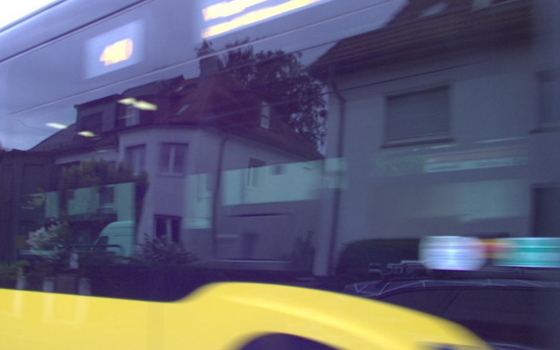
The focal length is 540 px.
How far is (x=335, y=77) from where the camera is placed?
7.50 feet

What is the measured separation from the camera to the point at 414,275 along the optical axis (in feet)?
6.54

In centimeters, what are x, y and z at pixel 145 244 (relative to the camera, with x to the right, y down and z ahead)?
(-63, 32, 248)

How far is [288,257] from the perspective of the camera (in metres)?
2.25

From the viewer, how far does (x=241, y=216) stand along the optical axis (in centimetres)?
245

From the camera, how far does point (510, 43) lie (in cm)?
200

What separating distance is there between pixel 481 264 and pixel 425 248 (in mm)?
182

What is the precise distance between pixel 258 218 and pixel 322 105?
83.8 inches

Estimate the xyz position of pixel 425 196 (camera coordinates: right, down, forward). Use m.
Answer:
(0.50, 0.08, 2.04)

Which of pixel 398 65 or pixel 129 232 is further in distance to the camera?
pixel 129 232

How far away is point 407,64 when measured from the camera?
85.9 inches

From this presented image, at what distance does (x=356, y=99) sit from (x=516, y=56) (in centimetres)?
243

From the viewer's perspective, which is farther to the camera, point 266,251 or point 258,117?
point 258,117

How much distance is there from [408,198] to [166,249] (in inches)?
43.3

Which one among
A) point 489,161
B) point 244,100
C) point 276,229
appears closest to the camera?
point 489,161

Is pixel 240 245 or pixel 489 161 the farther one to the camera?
pixel 240 245

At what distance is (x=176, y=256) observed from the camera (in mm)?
2534

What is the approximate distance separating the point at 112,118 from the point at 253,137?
86.5 inches

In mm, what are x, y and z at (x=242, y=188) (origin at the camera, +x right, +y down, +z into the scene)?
(-184, 65, 2619)

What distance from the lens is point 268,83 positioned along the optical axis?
2.46 m

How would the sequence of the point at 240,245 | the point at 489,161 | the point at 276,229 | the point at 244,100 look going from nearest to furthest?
the point at 489,161, the point at 276,229, the point at 240,245, the point at 244,100

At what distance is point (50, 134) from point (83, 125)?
437 mm

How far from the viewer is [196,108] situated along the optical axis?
268cm
